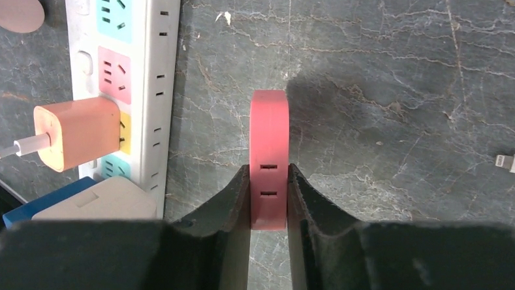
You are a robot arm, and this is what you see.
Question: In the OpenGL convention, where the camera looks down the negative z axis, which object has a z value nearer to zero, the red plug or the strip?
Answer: The red plug

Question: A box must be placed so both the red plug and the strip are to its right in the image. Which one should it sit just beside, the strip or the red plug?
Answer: The strip

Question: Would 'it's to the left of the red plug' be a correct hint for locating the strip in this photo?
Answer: Yes

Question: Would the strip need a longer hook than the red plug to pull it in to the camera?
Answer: Yes

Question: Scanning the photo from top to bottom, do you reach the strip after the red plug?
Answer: No

